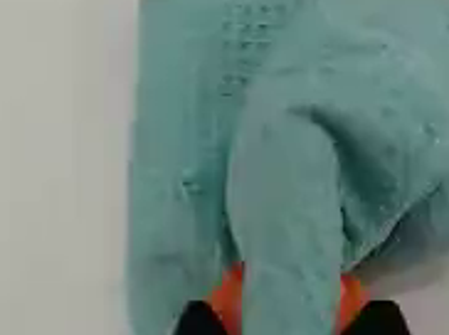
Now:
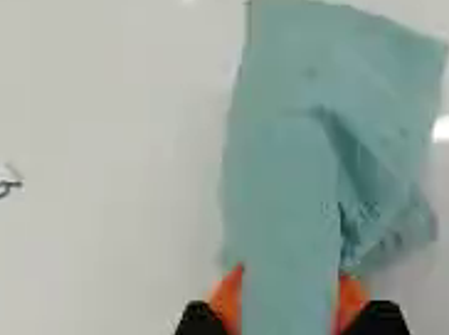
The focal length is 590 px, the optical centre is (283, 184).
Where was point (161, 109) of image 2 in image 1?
out of view
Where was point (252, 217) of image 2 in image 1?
moved
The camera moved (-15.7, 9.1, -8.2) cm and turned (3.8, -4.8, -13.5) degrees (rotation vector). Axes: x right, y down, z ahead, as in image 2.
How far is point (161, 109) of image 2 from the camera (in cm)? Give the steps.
Match in image 1: out of view, so can't triangulate
Estimated depth: about 29.7 cm
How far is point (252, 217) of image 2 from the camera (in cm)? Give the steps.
Match in image 1: it moved, so can't triangulate
Estimated depth: about 13.4 cm
